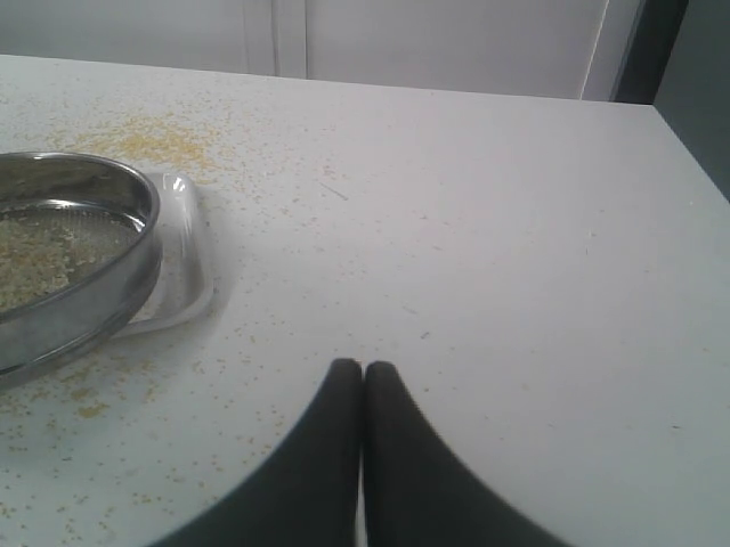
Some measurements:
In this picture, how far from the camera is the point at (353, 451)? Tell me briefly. Approximately 3.4 inches.
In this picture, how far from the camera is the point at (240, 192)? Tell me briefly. Approximately 19.2 inches.
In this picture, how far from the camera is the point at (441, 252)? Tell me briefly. Approximately 16.8 inches.
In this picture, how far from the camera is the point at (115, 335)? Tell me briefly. Approximately 13.6 inches.
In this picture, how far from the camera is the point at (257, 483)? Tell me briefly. Approximately 2.8 inches.
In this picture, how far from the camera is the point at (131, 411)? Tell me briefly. Approximately 12.1 inches.
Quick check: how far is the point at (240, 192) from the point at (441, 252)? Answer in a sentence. My estimate is 7.3 inches.
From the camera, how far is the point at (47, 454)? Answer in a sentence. That's 11.2 inches.
